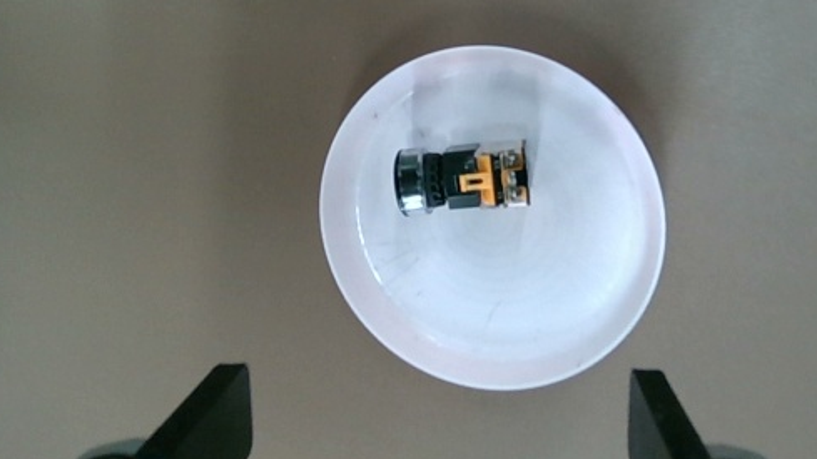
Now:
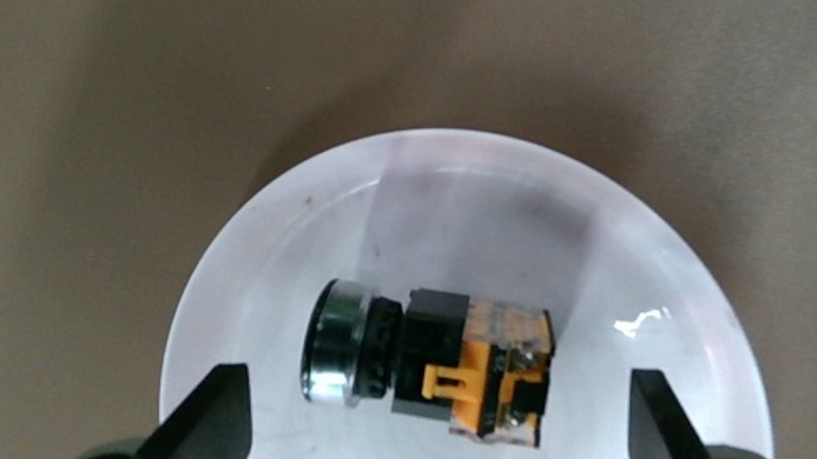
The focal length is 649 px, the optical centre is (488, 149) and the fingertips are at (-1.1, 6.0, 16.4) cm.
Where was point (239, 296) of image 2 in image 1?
[351, 183]
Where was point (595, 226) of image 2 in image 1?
[539, 84]
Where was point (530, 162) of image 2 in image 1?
[493, 57]
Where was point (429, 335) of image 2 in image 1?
[458, 161]
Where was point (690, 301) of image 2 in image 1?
[599, 111]
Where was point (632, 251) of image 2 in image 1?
[563, 93]
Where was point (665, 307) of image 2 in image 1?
[587, 118]
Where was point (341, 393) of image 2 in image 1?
[421, 205]
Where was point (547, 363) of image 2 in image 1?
[523, 158]
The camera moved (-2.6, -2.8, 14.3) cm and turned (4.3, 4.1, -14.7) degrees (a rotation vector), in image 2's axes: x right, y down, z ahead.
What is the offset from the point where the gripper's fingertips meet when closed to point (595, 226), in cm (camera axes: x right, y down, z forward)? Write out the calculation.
In image 1: (539, 84)
Lens distortion: small
With the camera's turn undone = (539, 84) rotated by (-4.3, -4.1, 14.7) degrees = (501, 142)
Parallax in x = 501 - 595 = -94 px
Pixels from centre = 501 - 488 = 13 px
Depth = (focal length * move right - pixels from centre * move ahead) / parallax = (649 * (-2.6) - 13 * 14.3) / (-94) = (-1687.4 - 185.9) / (-94) = -1873.3 / (-94) = 19.9 cm
Right of the camera = (x - centre x) * depth / focal length = (595 - 488) * 19.9 / 649 = 3.3 cm
Down from the camera = (y - centre y) * depth / focal length = (226 - 149) * 19.9 / 649 = 2.4 cm
Offset = (right, down, depth) - fingertips = (3.3, 2.4, 19.9) - (-1.1, 6.0, 16.4) = (4.4, -3.6, 3.5) cm
Between the fingers? no
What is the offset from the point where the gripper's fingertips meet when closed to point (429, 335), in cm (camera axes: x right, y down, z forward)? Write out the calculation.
In image 1: (458, 161)
Lens distortion: small
With the camera's turn undone = (458, 161) rotated by (-4.3, -4.1, 14.7) degrees = (403, 196)
Parallax in y = 196 - 335 = -139 px
Pixels from centre = 196 - 149 = 47 px
Depth = (focal length * move down - pixels from centre * move ahead) / parallax = (649 * (-2.8) - 47 * 14.3) / (-139) = (-1817.2 - 672.1) / (-139) = -2489.3 / (-139) = 17.9 cm
Right of the camera = (x - centre x) * depth / focal length = (429 - 488) * 17.9 / 649 = -1.6 cm
Down from the camera = (y - centre y) * depth / focal length = (335 - 149) * 17.9 / 649 = 5.1 cm
Offset = (right, down, depth) - fingertips = (-1.6, 5.1, 17.9) - (-1.1, 6.0, 16.4) = (-0.5, -0.9, 1.5) cm
Between the fingers? no
